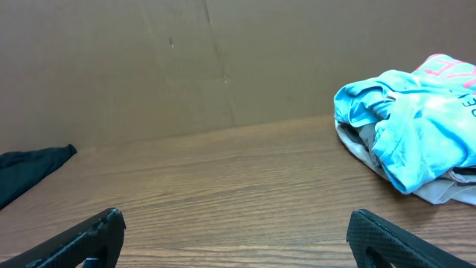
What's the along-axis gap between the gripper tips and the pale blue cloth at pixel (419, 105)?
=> 215 mm
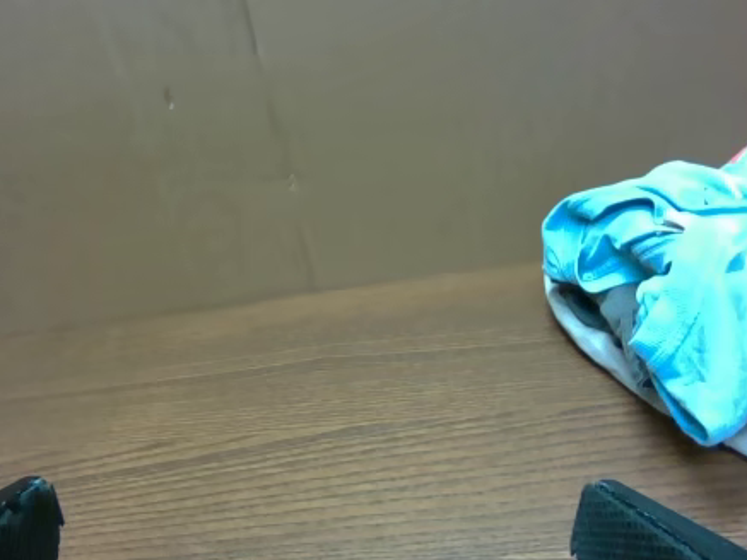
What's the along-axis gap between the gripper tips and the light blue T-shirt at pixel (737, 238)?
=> 219 mm
